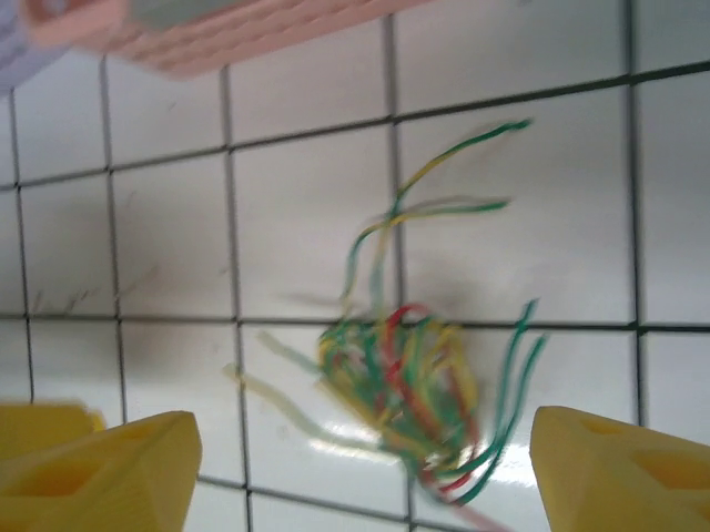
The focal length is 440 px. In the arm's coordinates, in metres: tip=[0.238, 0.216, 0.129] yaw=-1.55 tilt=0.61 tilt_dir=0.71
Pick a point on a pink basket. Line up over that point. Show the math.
Pink basket: at (240, 32)
Where the gripper would land: (468, 340)
Offset right in the image ≈ -0.098 m
Offset up in the image ≈ 0.148 m
Image right, in the arm's axes = (cos(yaw), sin(yaw)) = (cos(-1.55), sin(-1.55)) = (0.021, -1.000)
Image up, in the arm's axes = (-sin(yaw), cos(yaw)) = (1.000, 0.021)
Move = offset right × image right + offset up × image up = -0.098 × (0.021, -1.000) + 0.148 × (1.000, 0.021) = (0.146, 0.101) m
Goal = tip + move = (0.238, 0.216) + (0.146, 0.101) = (0.384, 0.317) m
Distance to move = √(0.146² + 0.101²) = 0.178 m
Lined up to begin with (within 0.02 m)? 0.178 ≥ 0.02, so no
